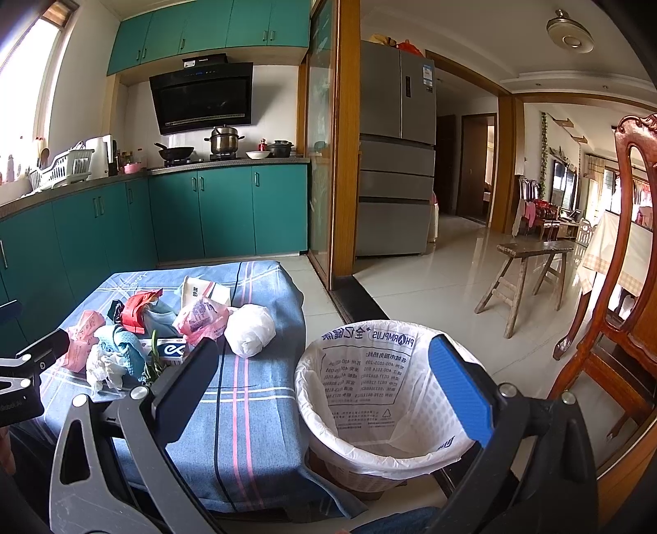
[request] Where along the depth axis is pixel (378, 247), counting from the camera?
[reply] Approximately 2.05 metres.
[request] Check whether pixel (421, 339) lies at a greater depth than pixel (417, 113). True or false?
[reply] False.
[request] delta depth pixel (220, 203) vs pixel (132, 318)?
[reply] Roughly 1.46 metres farther from the camera.
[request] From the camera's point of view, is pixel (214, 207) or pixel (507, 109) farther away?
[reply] Pixel (507, 109) is further.
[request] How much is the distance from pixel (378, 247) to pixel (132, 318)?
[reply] Roughly 1.92 metres.
